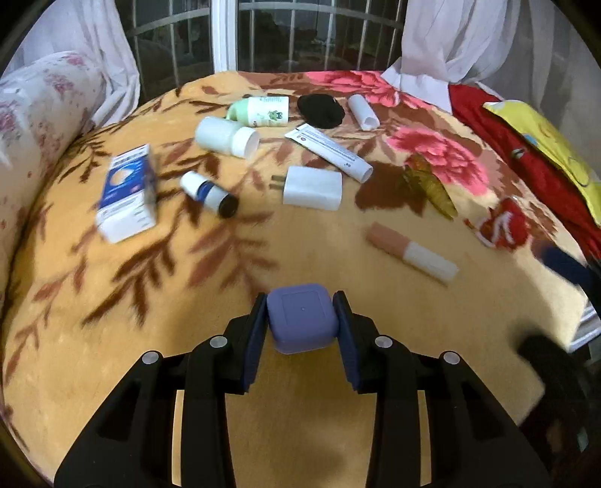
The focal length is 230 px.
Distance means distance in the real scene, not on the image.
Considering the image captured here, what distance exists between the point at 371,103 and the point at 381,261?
38.1cm

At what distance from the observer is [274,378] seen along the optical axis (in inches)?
4.15

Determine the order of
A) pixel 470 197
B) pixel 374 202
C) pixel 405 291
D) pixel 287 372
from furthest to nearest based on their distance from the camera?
1. pixel 470 197
2. pixel 374 202
3. pixel 405 291
4. pixel 287 372

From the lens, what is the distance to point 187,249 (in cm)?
17.0

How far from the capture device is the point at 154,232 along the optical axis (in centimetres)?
17.3

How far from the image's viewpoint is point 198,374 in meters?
0.06

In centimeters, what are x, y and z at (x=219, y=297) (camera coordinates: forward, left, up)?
(14.6, 5.6, -3.6)

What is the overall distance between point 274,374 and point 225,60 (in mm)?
567

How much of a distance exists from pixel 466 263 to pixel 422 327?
9.0 cm

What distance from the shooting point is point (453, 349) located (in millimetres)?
113

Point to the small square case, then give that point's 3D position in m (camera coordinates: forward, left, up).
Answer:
(300, 317), at (0.098, 0.001, -0.032)

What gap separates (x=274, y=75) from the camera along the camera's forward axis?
0.43m

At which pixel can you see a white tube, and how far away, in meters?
(330, 152), 0.242 meters

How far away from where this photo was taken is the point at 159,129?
28.9cm

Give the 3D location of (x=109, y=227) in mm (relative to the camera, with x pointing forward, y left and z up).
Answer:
(143, 160, 14)

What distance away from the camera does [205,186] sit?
18.6 cm

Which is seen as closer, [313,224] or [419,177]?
[313,224]

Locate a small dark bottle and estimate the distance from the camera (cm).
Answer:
(208, 193), 18.3 cm

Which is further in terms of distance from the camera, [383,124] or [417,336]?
[383,124]

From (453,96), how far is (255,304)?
65.9 centimetres

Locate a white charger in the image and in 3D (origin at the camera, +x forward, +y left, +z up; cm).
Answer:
(312, 188), at (20.1, -0.9, 4.9)
